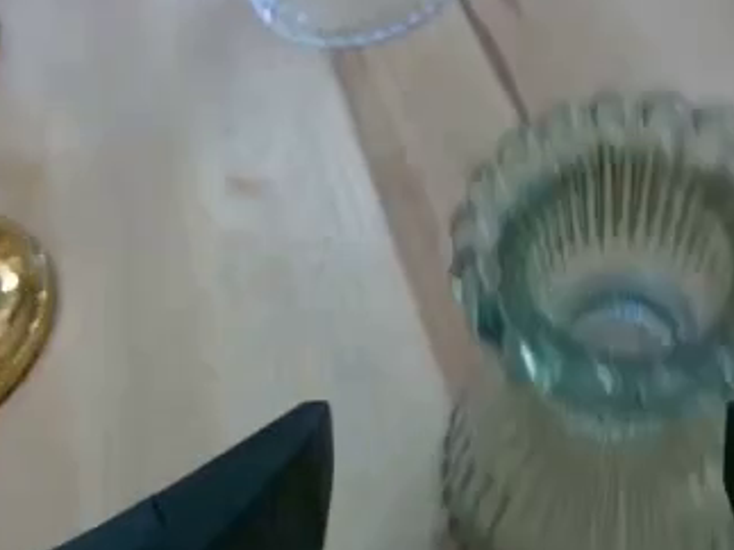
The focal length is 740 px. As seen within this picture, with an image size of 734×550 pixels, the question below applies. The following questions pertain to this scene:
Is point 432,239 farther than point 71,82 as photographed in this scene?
No

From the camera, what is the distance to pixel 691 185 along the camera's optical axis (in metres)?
0.107

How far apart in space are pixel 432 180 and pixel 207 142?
7.0 cm

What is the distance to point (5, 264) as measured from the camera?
208mm

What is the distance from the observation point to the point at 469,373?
6.58 inches

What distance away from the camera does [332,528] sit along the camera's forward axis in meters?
0.157

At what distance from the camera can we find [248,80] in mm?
234

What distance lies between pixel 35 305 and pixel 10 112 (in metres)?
0.081

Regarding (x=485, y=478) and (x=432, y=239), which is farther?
(x=432, y=239)

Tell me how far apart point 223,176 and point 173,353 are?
0.054 meters

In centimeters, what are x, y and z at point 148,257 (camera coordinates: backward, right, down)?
(-20.8, -5.7, -0.4)

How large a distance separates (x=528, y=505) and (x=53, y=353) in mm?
129

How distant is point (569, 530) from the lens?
5.17 inches

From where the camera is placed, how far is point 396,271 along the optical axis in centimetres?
18.7

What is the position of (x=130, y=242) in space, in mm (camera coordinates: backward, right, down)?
(-213, -63, -9)

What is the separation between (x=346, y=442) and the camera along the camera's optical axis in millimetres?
166

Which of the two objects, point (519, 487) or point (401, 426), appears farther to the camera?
point (401, 426)

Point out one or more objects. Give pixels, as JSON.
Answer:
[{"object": "grey-green glass holder", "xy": [628, 364]}]
